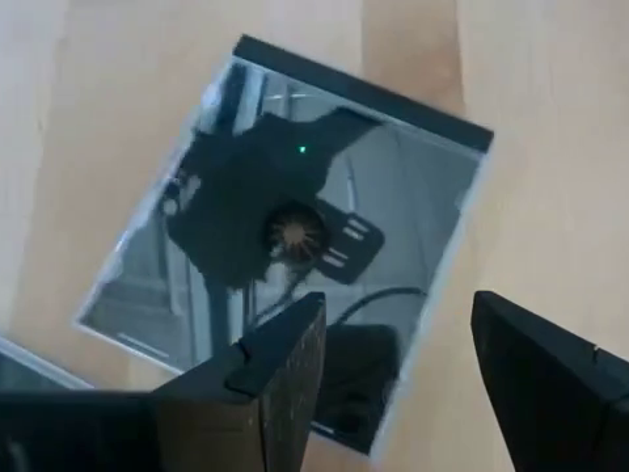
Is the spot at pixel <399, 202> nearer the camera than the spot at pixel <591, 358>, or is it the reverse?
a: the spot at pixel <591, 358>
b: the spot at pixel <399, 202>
a
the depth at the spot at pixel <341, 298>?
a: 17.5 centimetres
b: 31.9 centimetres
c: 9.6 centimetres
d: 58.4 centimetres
a
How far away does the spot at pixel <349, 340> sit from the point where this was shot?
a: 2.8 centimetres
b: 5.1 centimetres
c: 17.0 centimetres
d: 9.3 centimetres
c
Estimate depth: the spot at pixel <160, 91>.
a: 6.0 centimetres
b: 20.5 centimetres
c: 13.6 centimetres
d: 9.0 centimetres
b
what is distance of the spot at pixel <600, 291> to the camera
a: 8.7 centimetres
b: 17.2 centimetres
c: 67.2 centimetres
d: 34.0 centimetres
b
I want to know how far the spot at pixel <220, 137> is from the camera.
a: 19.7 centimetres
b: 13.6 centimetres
a
